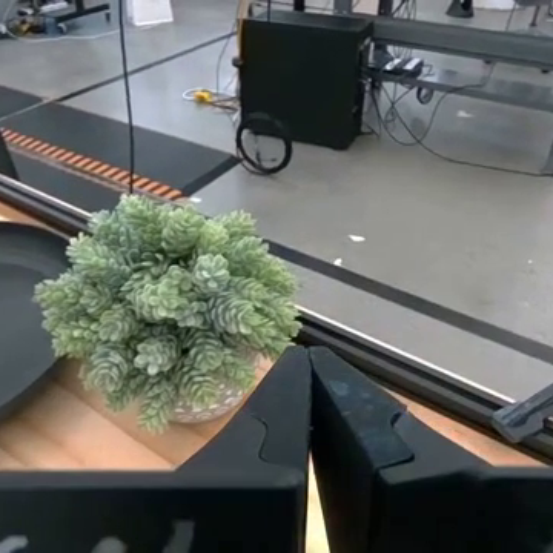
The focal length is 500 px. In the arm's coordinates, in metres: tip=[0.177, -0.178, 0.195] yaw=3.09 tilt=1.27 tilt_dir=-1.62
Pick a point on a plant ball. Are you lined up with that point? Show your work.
Plant ball: pixel (172, 307)
Spot straight below the gripper: below the image
Gap right in the image ≈ -0.059 m
Gap up in the image ≈ 0.117 m
Image right, in the arm's axes = (cos(yaw), sin(yaw)) = (cos(3.09), sin(3.09)) = (-0.999, 0.052)
Image up, in the arm's axes = (-sin(yaw), cos(yaw)) = (-0.052, -0.999)
Move = gap right * image right + gap up * image up = -0.059 * (-0.999, 0.052) + 0.117 * (-0.052, -0.999) = (0.053, -0.120) m
Target = tip + move = (0.177, -0.178) + (0.053, -0.120) = (0.230, -0.298) m
Length of the move = sqrt(0.053^2 + (-0.120)^2) = 0.131 m
Lined up (within 0.02 m)? 0.131 >= 0.02, so no
